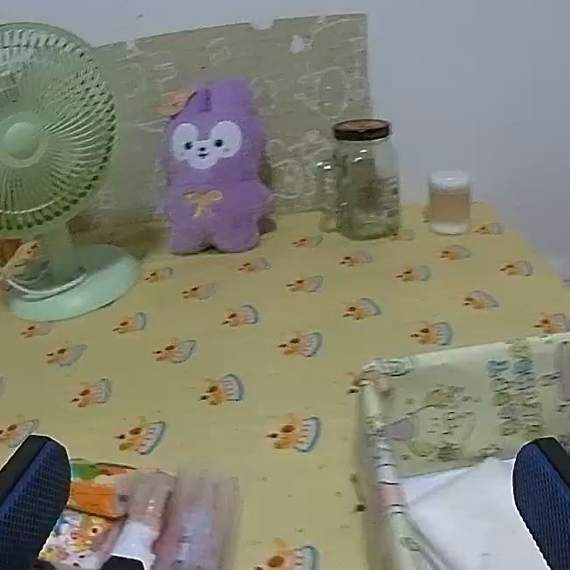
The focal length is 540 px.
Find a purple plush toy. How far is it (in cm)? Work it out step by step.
Pixel: (214, 142)
Opposite edges: (165, 167), (259, 165)
Span in pixels = √((259 − 165)² + (167 − 165)²) = 94 px
Physical span ≈ 12.2 cm
Distance = focal length × physical span ÷ span in pixels = 540 × 12.2 ÷ 94 = 70.1 cm
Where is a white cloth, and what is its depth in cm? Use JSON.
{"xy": [485, 556], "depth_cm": 23.5}
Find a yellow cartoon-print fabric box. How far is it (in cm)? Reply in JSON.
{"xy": [436, 410], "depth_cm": 28.8}
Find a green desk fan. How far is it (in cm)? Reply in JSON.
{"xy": [15, 114], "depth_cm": 43.3}
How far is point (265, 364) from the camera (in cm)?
46.3
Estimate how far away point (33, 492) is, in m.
0.092
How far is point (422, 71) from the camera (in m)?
0.691
